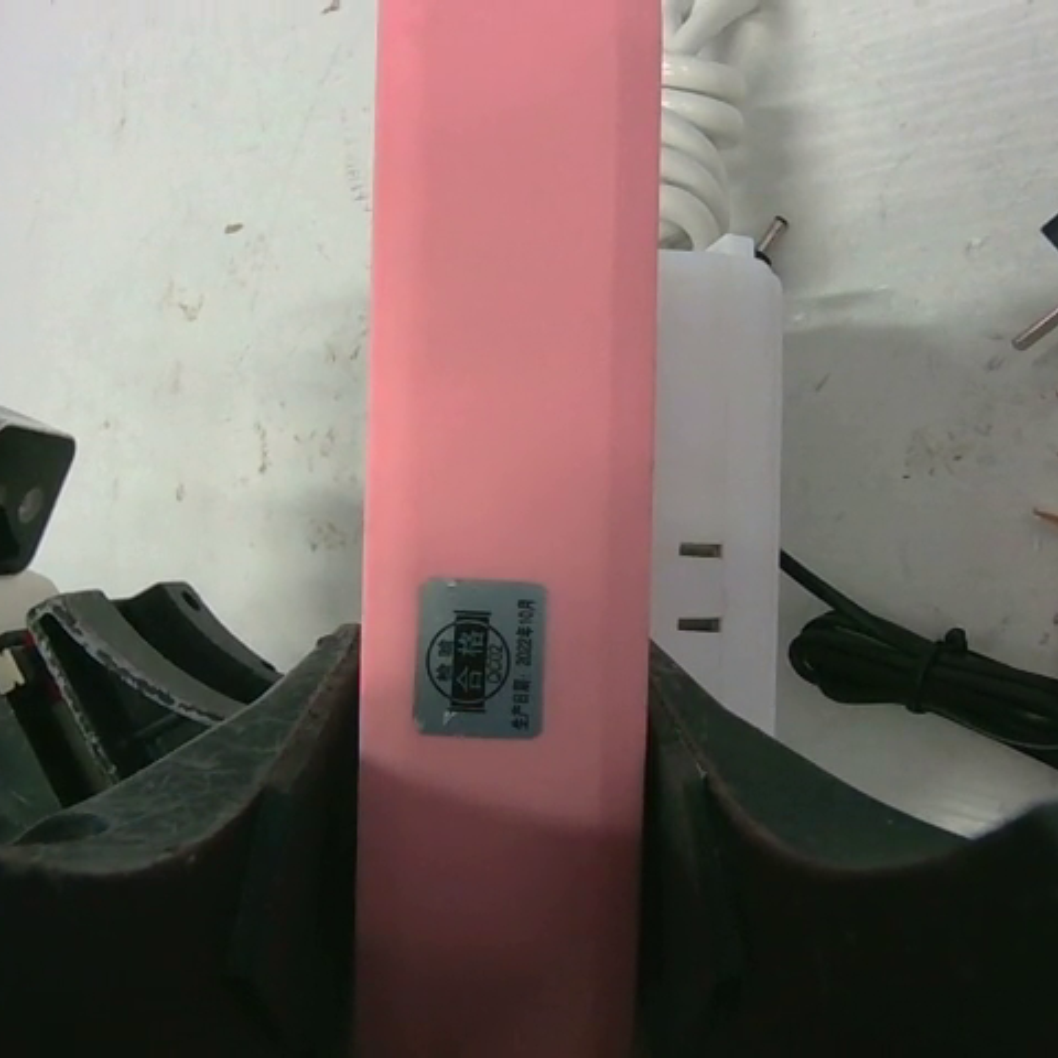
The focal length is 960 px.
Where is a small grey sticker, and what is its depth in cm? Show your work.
Location: (479, 616)
Edge pixels: (476, 737), (483, 581)
Size in pixels = √((483 − 476)² + (737 − 581)²) = 156 px
Physical size ≈ 1.6 cm
Distance = focal length × physical size / size in pixels = 960 × 1.6 / 156 = 9.8 cm
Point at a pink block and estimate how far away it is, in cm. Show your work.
Location: (519, 82)
Edge pixels: (367, 525), (649, 531)
Size in pixels = √((649 − 367)² + (531 − 525)²) = 282 px
Physical size ≈ 2.8 cm
Distance = focal length × physical size / size in pixels = 960 × 2.8 / 282 = 9.5 cm
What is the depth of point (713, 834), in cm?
7.4
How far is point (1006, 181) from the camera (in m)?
0.192
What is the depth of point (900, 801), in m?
0.199
